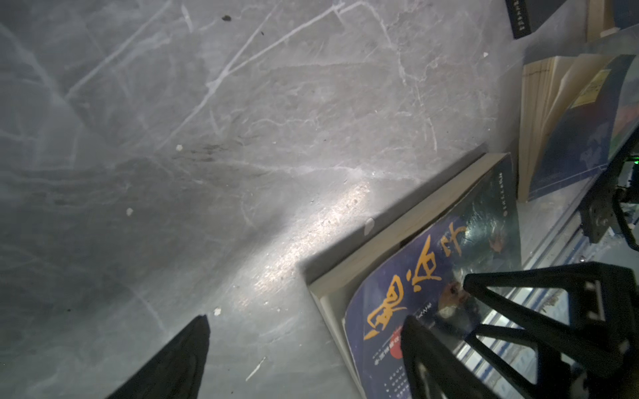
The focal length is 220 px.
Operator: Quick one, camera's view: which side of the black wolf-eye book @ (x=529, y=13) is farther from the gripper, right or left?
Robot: Right
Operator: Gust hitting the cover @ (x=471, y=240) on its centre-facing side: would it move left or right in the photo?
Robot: Right
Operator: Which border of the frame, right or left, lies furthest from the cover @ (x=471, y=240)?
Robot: Left
